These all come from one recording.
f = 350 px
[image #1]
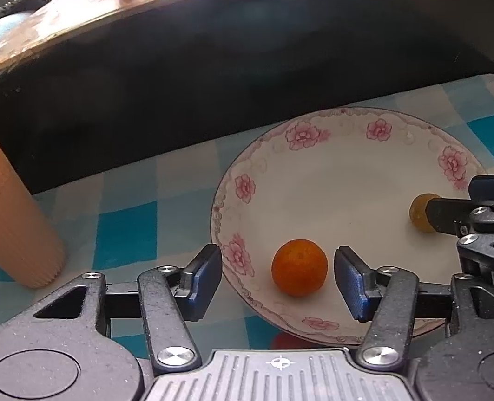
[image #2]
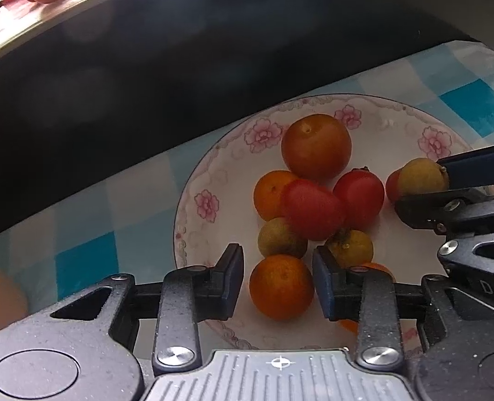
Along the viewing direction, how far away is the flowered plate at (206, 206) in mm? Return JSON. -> {"value_mm": 209}
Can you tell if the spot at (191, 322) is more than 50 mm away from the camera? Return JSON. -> {"value": true}
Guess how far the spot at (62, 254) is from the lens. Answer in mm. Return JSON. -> {"value_mm": 238}
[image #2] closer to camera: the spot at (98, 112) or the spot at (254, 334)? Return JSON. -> {"value": "spot at (254, 334)"}
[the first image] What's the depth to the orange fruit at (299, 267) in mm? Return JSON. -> {"value_mm": 184}
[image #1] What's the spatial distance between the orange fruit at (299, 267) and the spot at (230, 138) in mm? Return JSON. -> {"value_mm": 154}
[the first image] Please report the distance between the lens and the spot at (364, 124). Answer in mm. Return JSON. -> {"value_mm": 252}
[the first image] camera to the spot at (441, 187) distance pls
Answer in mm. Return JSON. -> {"value_mm": 216}
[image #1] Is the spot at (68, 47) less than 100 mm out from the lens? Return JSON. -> {"value": false}
